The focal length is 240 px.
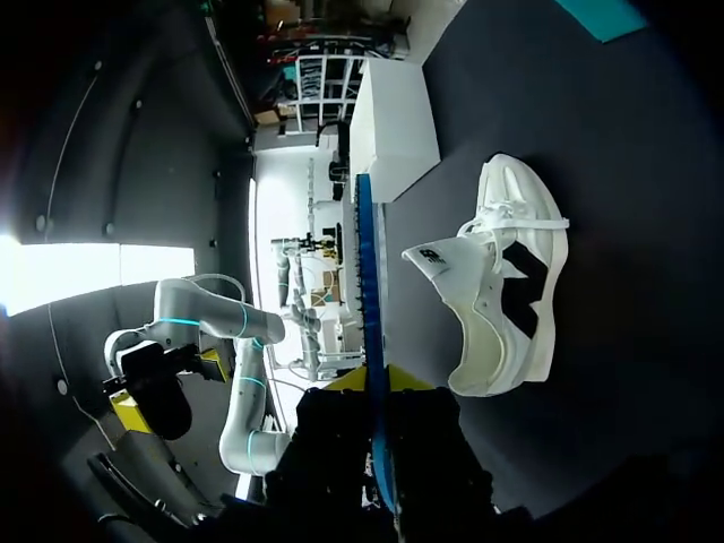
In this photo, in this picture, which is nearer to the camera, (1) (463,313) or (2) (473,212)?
(1) (463,313)

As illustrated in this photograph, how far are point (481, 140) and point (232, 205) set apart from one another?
503.7cm

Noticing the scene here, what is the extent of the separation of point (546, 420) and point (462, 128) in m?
0.484

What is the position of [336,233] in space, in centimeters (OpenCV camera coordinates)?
(-70.6, -74.7, 387.8)

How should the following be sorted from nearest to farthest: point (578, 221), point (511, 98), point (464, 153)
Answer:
point (578, 221)
point (511, 98)
point (464, 153)

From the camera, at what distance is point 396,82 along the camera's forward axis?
1.336 ft

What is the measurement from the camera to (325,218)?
4.017 meters

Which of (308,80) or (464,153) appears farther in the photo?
(308,80)

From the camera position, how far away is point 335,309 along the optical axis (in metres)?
4.354

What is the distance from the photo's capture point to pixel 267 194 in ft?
13.836

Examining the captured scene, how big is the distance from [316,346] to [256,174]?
13.300 feet

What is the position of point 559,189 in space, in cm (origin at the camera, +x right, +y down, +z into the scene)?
(20.1, -9.9, 19.5)

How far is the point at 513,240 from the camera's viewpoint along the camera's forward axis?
20.7 cm

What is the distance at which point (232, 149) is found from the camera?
3.841 meters

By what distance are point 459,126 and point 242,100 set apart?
4810 millimetres

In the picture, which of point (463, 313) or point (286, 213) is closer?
point (463, 313)

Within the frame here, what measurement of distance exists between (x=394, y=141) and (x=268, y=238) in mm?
4539

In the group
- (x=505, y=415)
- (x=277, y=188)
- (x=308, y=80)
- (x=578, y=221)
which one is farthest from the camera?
(x=277, y=188)

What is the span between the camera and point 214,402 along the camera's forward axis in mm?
3101

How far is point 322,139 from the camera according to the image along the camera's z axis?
3.149 meters

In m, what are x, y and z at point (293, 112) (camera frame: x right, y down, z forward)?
(-1.641, -3.190, 3.544)

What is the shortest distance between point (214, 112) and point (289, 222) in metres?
2.687

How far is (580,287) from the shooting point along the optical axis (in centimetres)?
18.3
